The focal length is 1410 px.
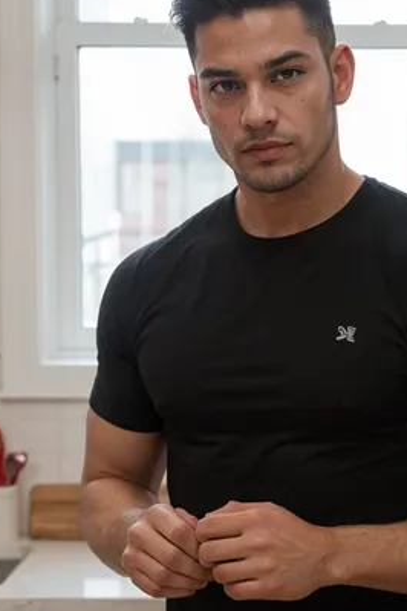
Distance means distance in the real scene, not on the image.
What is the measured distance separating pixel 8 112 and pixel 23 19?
197mm

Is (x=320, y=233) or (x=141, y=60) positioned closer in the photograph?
(x=320, y=233)

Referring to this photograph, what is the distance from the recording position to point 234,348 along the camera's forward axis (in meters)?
1.70

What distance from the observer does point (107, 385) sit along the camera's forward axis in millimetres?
1853

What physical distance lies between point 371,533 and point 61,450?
158 cm

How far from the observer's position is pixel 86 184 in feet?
10.5

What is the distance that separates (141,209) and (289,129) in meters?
1.57

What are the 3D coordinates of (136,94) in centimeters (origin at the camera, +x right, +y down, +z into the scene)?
(-15, -47, 321)

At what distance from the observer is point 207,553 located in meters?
1.44

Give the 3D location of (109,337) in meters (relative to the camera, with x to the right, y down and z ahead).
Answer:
(-0.12, 0.04, 1.85)

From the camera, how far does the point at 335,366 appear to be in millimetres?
1640

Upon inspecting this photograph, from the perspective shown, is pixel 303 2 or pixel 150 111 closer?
pixel 303 2

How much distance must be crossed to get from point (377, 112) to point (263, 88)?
63.1 inches

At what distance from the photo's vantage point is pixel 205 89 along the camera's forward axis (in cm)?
169

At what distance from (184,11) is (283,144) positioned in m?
0.21

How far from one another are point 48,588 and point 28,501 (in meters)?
0.56

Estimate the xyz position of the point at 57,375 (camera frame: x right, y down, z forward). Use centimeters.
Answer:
(-31, 15, 304)

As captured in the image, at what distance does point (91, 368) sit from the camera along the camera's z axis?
304cm

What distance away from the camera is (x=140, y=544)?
1.51m

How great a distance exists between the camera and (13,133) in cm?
302
